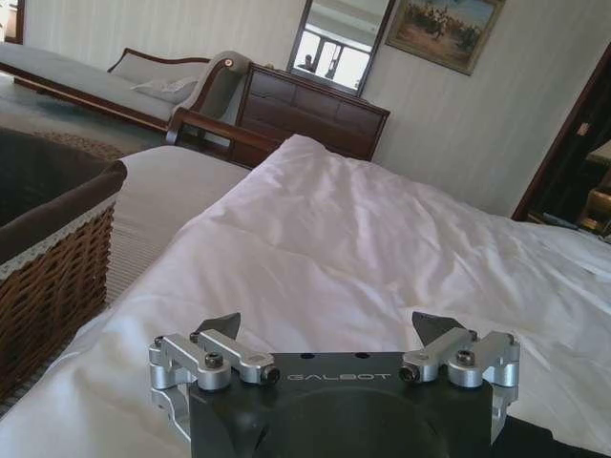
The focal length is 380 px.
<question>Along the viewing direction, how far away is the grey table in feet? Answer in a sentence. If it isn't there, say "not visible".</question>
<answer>not visible</answer>
